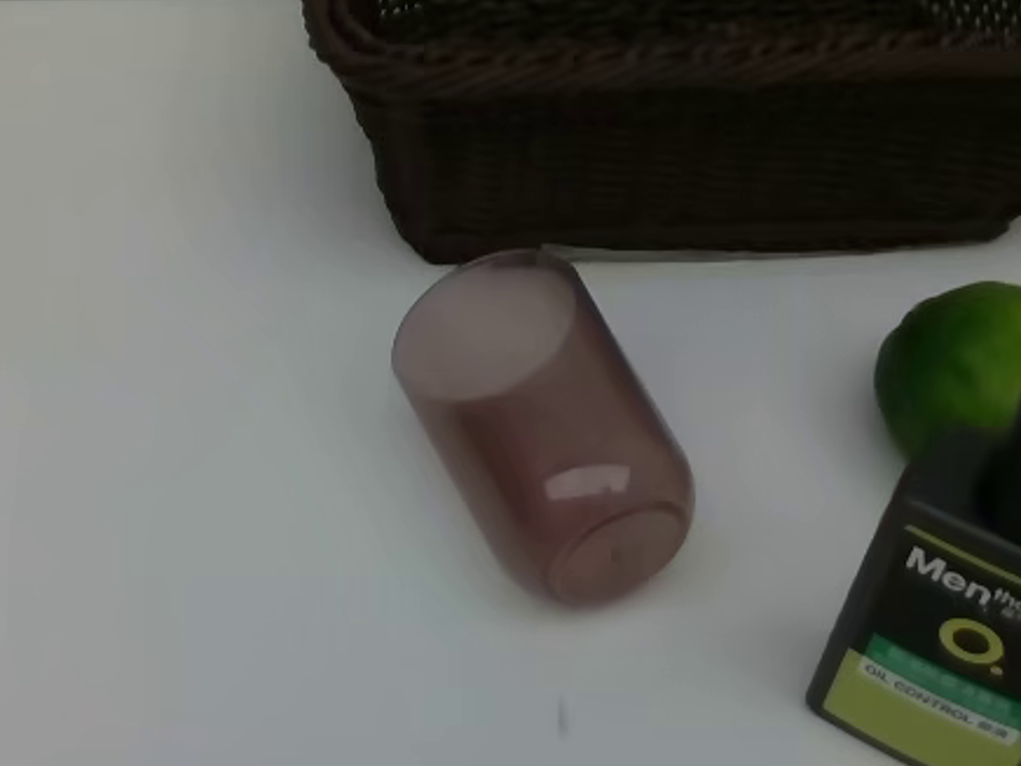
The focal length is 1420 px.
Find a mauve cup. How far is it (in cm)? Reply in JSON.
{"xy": [544, 457], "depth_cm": 40.5}
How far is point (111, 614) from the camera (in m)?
0.439
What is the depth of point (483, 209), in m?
0.506
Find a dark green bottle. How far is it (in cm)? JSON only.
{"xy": [1001, 607], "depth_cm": 34.0}
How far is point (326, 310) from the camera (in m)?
0.518
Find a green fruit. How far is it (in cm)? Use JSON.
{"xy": [975, 364], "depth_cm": 44.0}
